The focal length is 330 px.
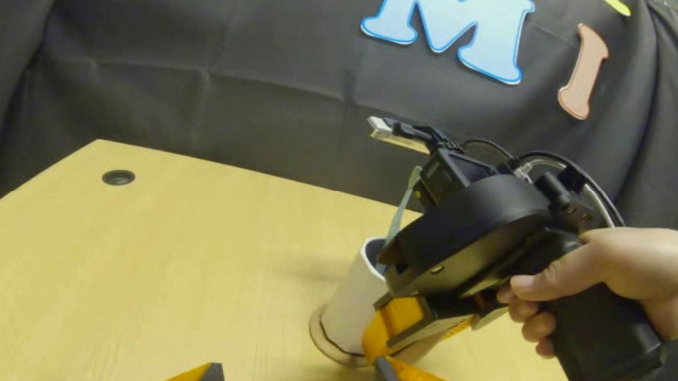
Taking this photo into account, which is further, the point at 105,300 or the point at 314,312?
the point at 314,312

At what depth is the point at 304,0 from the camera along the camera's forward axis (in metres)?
0.662

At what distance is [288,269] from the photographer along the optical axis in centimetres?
38.8

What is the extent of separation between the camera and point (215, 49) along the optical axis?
68.2 centimetres

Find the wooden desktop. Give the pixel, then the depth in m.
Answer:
[82, 279], 0.242 m

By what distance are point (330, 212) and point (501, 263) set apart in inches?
17.21

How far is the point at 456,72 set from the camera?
728 millimetres

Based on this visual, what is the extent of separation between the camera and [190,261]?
337 millimetres

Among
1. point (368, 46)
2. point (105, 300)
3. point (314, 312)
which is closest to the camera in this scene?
point (105, 300)

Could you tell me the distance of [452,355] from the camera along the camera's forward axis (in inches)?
12.92

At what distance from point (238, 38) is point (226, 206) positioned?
508 mm

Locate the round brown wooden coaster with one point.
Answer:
(329, 348)

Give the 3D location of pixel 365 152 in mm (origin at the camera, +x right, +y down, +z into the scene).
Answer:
(69, -110, 797)

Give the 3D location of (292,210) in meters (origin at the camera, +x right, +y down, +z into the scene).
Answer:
(-0.080, 0.039, 0.540)

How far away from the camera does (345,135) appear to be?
78.0cm

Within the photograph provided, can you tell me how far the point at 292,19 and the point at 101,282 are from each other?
2.426ft

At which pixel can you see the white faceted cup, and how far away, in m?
(353, 306), 0.272 m

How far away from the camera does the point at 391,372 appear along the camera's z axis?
120mm

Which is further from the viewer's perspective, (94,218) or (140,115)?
(140,115)

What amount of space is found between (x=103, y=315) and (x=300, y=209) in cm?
37.7
